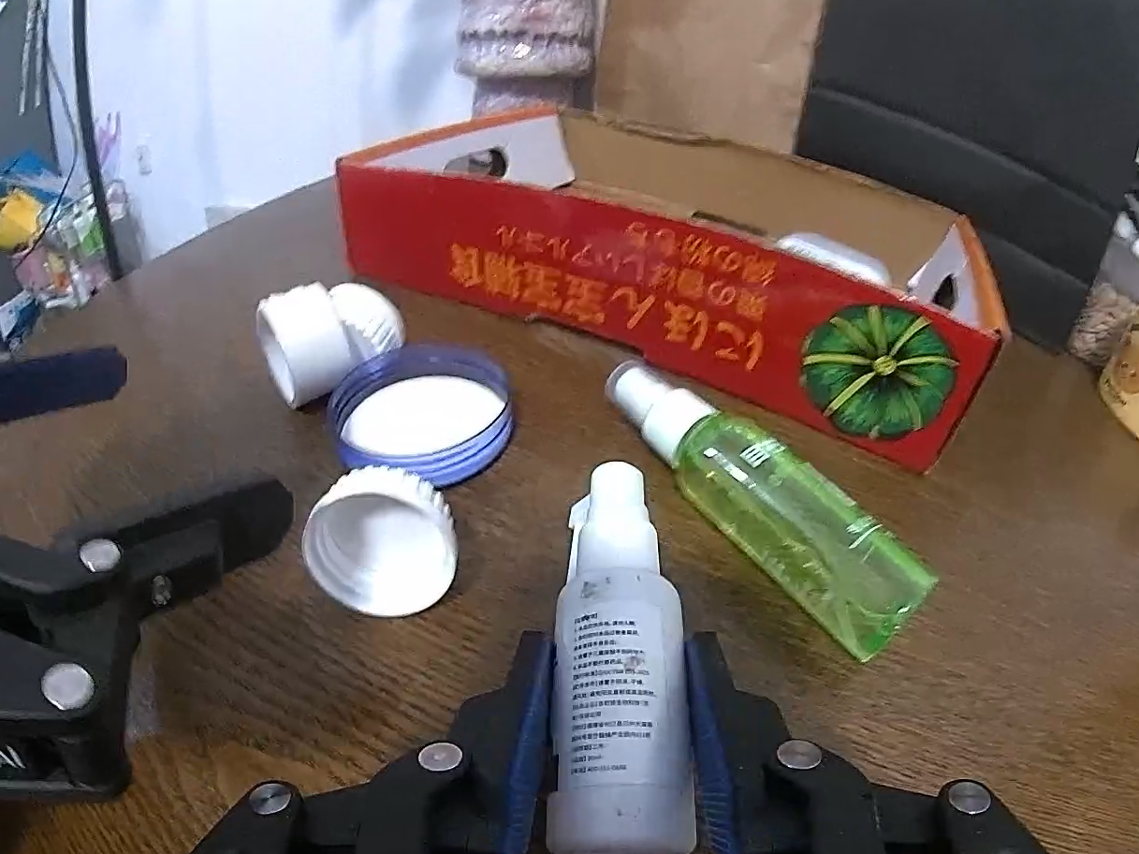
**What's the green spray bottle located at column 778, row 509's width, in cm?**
For the green spray bottle located at column 778, row 509, the width is 3 cm.

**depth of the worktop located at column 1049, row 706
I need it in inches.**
From the viewpoint of this photo, the worktop located at column 1049, row 706 is 6 in away.

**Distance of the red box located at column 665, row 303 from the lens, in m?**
The distance between the lens and the red box located at column 665, row 303 is 0.22 m.

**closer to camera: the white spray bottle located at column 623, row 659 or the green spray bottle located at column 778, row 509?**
The white spray bottle located at column 623, row 659 and the green spray bottle located at column 778, row 509 differ in depth, and the closer of them is the white spray bottle.

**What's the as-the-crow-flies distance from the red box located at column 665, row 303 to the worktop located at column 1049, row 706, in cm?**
The actual distance between the red box located at column 665, row 303 and the worktop located at column 1049, row 706 is close to 21 cm.

